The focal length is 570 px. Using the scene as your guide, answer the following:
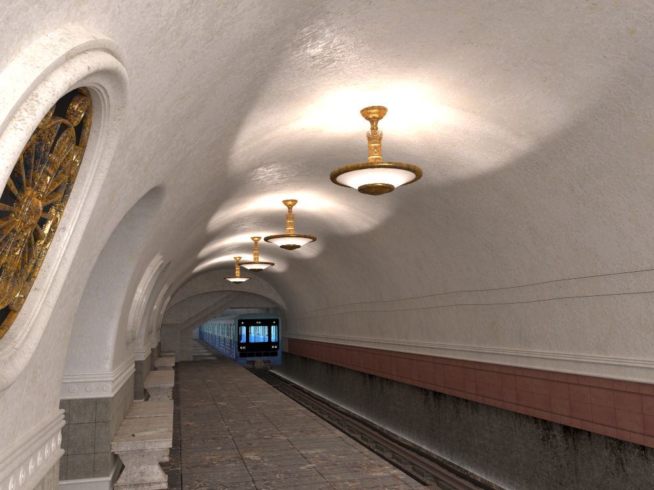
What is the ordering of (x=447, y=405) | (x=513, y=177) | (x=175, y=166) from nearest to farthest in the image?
1. (x=175, y=166)
2. (x=513, y=177)
3. (x=447, y=405)

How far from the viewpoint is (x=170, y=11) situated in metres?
2.25

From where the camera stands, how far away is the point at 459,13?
430cm

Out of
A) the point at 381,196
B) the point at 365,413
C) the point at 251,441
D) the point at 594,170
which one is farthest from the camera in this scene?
the point at 365,413

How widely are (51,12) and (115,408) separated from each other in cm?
565

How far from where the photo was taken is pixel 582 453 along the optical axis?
7.24 metres

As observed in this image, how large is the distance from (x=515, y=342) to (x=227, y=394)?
754cm

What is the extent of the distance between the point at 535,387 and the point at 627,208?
10.8 ft

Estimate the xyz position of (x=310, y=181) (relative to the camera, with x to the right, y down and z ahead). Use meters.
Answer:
(-0.28, -1.06, 9.42)

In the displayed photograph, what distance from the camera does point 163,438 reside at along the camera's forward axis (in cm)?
598

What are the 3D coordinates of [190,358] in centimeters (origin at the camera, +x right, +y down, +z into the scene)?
(-630, 526, 2615)

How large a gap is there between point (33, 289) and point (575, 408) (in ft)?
22.7

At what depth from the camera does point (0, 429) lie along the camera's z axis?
2.12 meters

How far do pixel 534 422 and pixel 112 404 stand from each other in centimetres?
581

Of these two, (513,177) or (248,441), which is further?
(248,441)

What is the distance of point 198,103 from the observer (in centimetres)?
366

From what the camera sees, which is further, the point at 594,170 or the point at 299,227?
the point at 299,227

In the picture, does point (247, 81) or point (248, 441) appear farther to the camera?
point (248, 441)

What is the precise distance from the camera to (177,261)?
39.6 feet

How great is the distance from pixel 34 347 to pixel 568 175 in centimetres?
562

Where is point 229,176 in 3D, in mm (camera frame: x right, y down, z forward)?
(-1242, -876, 7225)

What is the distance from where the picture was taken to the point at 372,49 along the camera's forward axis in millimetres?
4720

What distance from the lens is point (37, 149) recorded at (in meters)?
1.74
